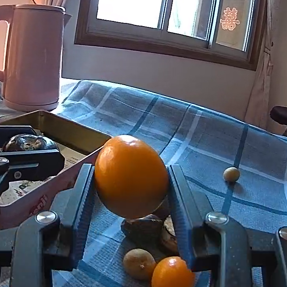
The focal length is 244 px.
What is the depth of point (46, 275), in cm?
5.5
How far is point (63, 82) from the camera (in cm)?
65.3
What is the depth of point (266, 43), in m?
2.113
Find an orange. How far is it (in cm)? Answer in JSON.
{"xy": [131, 182], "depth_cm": 9.9}
